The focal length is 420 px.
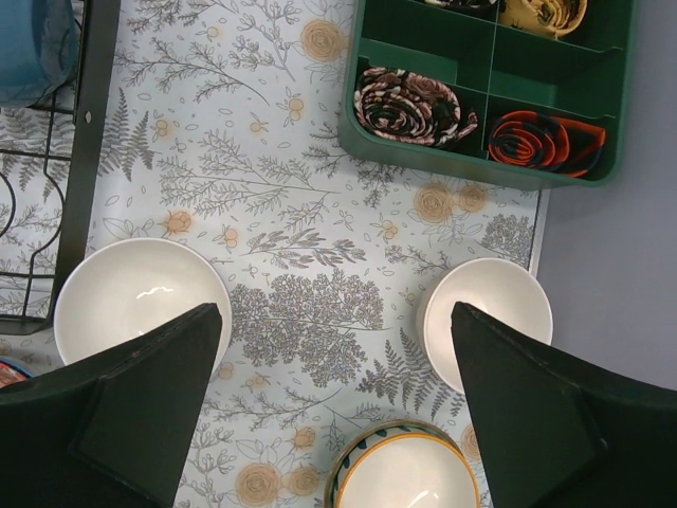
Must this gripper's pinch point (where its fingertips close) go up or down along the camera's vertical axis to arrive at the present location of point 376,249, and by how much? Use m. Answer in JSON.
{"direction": "up", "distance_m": 0.028}

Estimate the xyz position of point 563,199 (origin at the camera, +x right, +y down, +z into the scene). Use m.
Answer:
(0.242, -0.064, 0.444)

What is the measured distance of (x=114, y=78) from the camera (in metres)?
0.344

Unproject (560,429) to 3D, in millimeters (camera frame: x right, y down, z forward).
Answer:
(41, 31, 76)

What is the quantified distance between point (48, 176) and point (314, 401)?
0.292m

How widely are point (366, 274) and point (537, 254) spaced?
19.4 centimetres

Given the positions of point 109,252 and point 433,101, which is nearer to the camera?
point 109,252

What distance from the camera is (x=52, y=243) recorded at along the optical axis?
33.5 centimetres

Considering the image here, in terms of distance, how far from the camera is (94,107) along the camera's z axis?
0.301 metres

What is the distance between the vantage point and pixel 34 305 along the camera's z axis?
13.03 inches

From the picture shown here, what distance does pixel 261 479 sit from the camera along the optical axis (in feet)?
1.202

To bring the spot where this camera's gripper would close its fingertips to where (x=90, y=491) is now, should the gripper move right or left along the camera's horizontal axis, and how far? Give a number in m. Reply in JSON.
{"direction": "left", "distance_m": 0.043}

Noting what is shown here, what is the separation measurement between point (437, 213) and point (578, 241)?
0.482ft

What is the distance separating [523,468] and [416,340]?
30.7 cm

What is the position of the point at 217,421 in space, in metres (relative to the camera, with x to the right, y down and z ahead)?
(-0.106, 0.142, 0.359)

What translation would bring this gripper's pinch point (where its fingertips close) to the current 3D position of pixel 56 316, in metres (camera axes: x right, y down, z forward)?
(-0.188, 0.020, 0.126)

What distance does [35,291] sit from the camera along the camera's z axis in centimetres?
33.1

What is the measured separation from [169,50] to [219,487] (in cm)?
38.0

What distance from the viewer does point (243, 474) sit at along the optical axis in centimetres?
36.3

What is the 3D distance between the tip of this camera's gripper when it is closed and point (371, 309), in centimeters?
24.2

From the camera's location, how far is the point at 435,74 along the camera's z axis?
1.304 ft

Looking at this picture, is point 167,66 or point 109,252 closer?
point 109,252

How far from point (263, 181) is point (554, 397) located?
1.063 feet

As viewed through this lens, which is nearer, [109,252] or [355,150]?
[109,252]

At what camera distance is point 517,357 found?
0.307 feet
